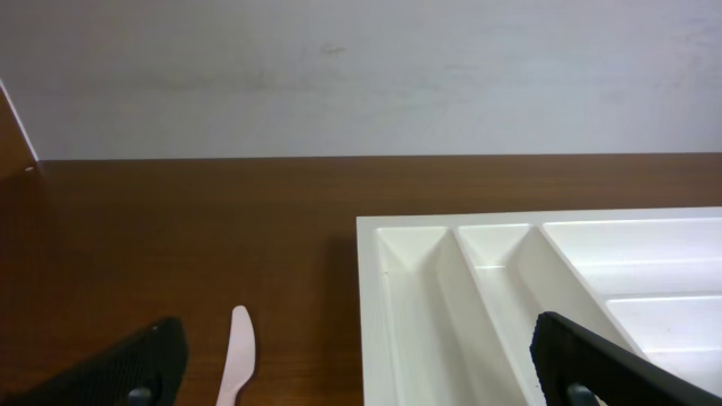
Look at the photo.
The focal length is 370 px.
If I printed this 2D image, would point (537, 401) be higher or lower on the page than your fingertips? Lower.
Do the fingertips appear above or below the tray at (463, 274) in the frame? Below.
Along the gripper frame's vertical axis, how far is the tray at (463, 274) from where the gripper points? Down by 12.0 cm.
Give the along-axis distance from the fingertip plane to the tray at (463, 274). 18.5 cm.
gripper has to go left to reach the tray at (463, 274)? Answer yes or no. No.
